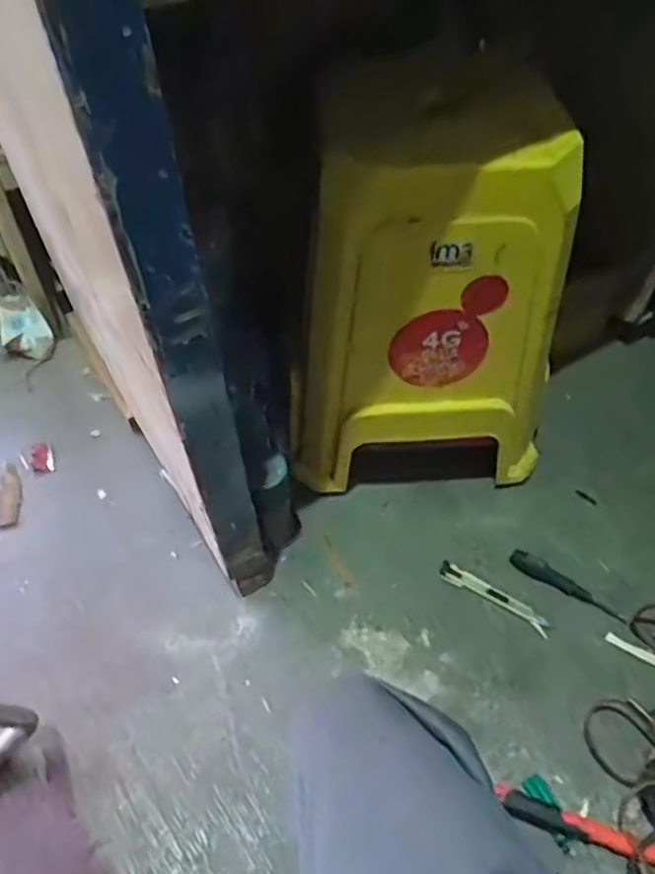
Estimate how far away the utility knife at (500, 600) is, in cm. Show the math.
Edges: (440, 566), (547, 628)
Actual span across the view ≈ 16.3 cm
Span in pixels = √((547 - 440)² + (628 - 566)²) = 124 px
Focal length ≈ 630 px
Depth = focal length × actual span / span in pixels = 630 × 16.3 / 124 = 82.8 cm
